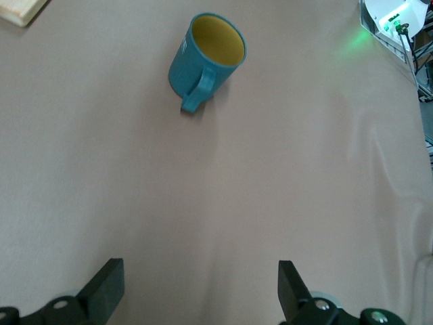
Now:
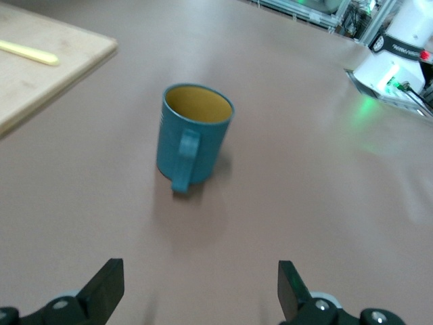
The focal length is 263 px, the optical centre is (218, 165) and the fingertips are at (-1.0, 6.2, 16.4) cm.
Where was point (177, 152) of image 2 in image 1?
[196, 85]
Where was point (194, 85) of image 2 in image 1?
[217, 16]
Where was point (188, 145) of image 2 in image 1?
[206, 81]
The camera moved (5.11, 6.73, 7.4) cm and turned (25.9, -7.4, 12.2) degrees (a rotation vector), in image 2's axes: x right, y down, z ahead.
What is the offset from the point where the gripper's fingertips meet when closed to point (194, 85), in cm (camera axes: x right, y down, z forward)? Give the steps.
Match in image 1: (217, 16)
Lens distortion: small
Without the rotation = (217, 16) rotated by (-25.9, 7.4, -12.2) degrees = (234, 147)
Shift in y = 147 - 85 = 62 px
Pixels from centre = 147 - 165 = -18 px
Depth = (focal length × move down - pixels from centre × move ahead) / shift = (263 × 6.73 - (-18) × 7.4) / 62 = (1769.99 - (-133.2)) / 62 = 1903.19 / 62 = 30.7 cm
Right of the camera = (x - centre x) × depth / focal length = (194 - 218) × 30.7 / 263 = -2.8 cm
Down from the camera = (y - centre y) × depth / focal length = (85 - 165) × 30.7 / 263 = -9.3 cm
Offset = (right, down, depth) - fingertips = (-2.8, -9.3, 30.7) - (-1.0, 6.2, 16.4) = (-1.8, -15.5, 14.3) cm
Is that point where the fingertips would close? no
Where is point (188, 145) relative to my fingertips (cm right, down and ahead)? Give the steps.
Match in image 1: (206, 81)
Lens distortion: small
Without the rotation = (206, 81) rotated by (-25.9, 7.4, -12.2) degrees = (236, 203)
Shift in y = 203 - 145 = 58 px
Pixels from centre = 203 - 165 = 38 px
Depth = (focal length × move down - pixels from centre × move ahead) / shift = (263 × 6.73 - 38 × 7.4) / 58 = (1769.99 - 281.2) / 58 = 1488.79 / 58 = 25.7 cm
Right of the camera = (x - centre x) × depth / focal length = (188 - 218) × 25.7 / 263 = -2.9 cm
Down from the camera = (y - centre y) × depth / focal length = (145 - 165) × 25.7 / 263 = -2.0 cm
Offset = (right, down, depth) - fingertips = (-2.9, -2.0, 25.7) - (-1.0, 6.2, 16.4) = (-1.9, -8.2, 9.3) cm
Is that point where the fingertips would close? no
